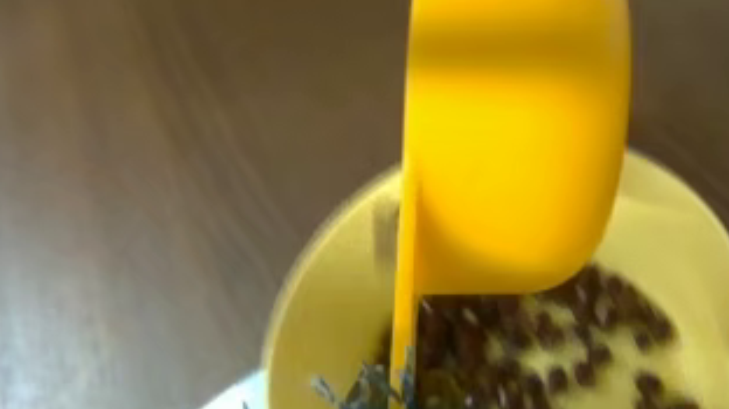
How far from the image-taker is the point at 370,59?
1.320 feet

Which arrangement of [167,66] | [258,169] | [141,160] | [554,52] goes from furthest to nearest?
1. [167,66]
2. [141,160]
3. [258,169]
4. [554,52]

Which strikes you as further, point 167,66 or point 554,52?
point 167,66

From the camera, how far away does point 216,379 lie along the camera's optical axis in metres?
0.312

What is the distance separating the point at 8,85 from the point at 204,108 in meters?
0.182

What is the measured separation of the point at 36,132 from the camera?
0.474 meters

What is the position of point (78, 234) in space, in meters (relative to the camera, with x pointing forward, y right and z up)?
(0.398, -0.144, -0.014)

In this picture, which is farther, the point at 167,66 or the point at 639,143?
the point at 167,66

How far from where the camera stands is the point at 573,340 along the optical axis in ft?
0.716

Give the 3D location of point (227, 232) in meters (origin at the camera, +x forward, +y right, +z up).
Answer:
(0.361, -0.063, -0.012)

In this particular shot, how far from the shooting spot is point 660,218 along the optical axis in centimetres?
19.8

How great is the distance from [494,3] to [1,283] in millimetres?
360

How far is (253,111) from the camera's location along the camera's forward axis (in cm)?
41.0

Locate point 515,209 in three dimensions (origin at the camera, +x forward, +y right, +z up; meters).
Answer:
(0.103, 0.021, -0.001)

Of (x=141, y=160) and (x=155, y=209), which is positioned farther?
(x=141, y=160)

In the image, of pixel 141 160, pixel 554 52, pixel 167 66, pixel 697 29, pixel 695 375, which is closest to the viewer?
pixel 554 52

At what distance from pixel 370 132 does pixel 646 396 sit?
201mm

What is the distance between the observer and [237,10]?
1.575 ft

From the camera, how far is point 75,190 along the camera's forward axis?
0.422 meters

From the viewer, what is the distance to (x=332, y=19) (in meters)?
0.438

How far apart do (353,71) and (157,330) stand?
0.532 ft

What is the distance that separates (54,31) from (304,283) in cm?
41.7
